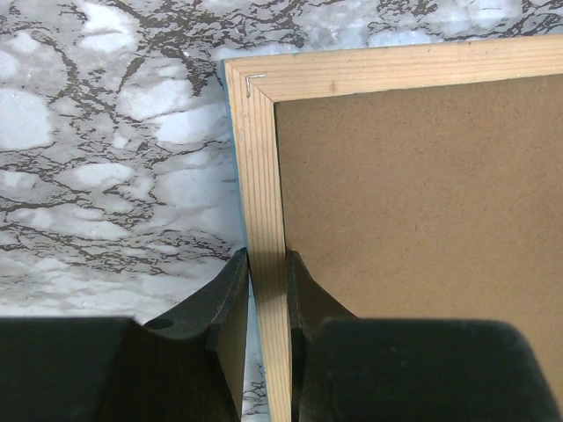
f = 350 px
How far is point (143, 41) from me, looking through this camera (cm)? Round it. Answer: Around 12 cm.
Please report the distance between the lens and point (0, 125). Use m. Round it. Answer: That's 0.12 m.
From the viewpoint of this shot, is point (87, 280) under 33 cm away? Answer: Yes
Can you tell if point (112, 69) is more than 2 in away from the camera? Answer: Yes
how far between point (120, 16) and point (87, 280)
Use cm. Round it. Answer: They're about 10 cm apart.
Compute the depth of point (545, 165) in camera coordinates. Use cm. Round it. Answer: I'd say 16 cm.
